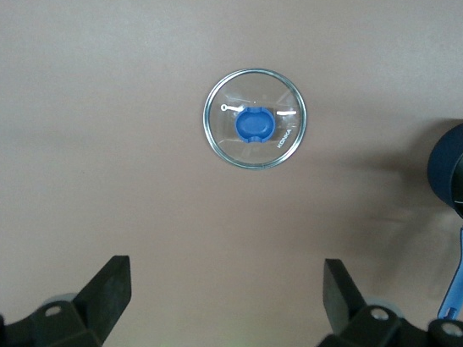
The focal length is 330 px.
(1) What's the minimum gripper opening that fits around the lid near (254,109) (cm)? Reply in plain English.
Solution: My estimate is 17.2 centimetres.
